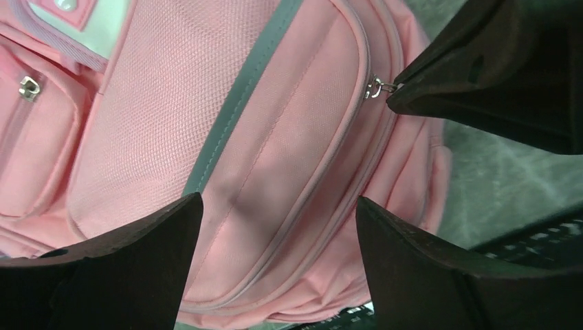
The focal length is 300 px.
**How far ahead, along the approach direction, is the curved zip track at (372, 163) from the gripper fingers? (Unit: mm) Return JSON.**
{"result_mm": 42}

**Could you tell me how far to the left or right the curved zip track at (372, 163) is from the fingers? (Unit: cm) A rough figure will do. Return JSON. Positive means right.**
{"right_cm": 6}

